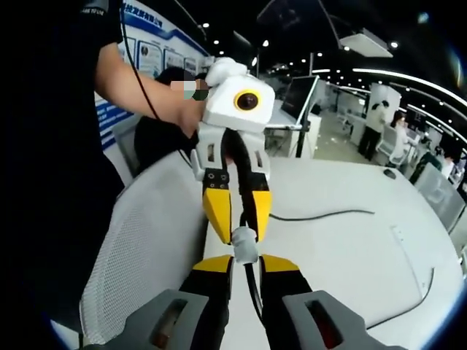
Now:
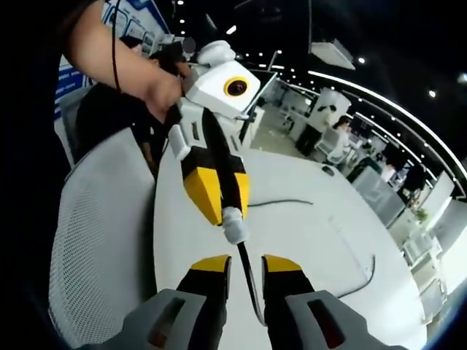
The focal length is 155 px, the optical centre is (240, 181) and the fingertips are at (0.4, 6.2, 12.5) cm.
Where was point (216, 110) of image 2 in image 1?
[237, 128]
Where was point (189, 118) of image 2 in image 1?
[206, 141]
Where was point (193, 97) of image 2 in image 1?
[208, 119]
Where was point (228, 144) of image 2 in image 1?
[250, 161]
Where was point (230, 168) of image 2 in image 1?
[248, 186]
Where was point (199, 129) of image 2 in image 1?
[216, 150]
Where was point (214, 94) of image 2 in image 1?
[227, 112]
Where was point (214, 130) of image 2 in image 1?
[234, 149]
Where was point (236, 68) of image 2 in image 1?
[242, 82]
